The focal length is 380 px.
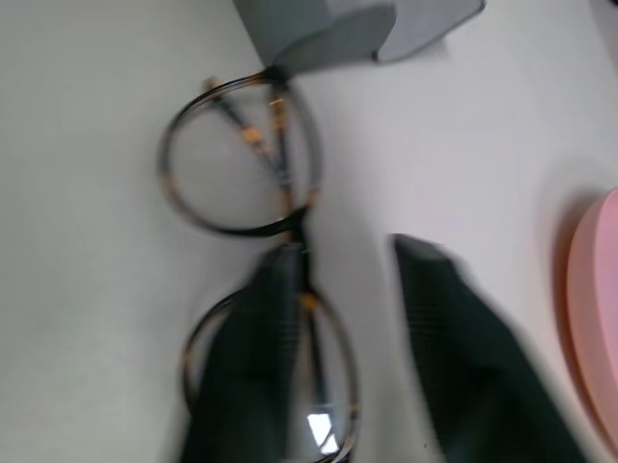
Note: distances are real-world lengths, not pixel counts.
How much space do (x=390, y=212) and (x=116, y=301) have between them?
9.8 centimetres

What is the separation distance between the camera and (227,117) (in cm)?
12.4

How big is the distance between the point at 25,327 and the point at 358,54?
5.96 inches

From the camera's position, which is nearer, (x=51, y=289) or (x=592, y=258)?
(x=51, y=289)

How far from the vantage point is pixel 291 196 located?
4.94 inches

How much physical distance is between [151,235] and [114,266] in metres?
0.012

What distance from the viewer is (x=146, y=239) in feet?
0.334

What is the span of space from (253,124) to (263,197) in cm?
2.6

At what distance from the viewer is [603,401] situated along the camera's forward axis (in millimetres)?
186

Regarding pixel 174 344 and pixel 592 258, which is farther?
pixel 592 258

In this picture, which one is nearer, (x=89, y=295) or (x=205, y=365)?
(x=205, y=365)

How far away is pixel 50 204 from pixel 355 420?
3.89 inches

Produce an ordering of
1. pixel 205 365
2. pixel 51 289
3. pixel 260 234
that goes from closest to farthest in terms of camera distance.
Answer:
pixel 205 365
pixel 51 289
pixel 260 234

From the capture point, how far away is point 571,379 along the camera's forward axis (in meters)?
0.190

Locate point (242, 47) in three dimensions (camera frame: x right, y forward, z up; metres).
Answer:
(-0.022, 0.136, 0.066)

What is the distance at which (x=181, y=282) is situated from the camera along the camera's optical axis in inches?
4.04

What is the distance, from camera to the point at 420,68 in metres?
0.192

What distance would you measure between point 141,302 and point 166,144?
0.046 metres

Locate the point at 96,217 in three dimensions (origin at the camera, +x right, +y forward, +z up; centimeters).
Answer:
(-5.4, 9.7, 0.3)

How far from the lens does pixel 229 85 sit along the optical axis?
5.02 inches

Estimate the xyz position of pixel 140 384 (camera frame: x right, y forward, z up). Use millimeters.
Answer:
(-40, 92, -37)

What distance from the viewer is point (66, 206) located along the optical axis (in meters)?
0.095

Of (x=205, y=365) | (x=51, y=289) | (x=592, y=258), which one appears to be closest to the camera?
(x=205, y=365)
